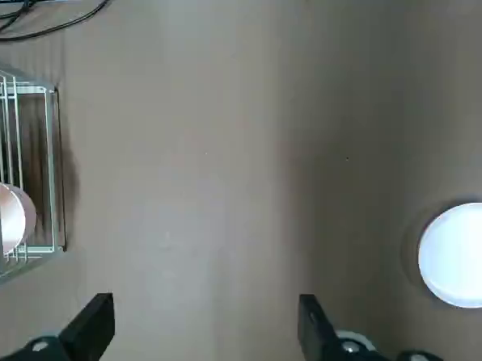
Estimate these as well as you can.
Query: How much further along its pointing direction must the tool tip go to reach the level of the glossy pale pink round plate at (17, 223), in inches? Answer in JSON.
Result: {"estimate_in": 11.7}
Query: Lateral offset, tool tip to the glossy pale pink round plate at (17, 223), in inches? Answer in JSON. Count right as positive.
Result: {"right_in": -11.9}
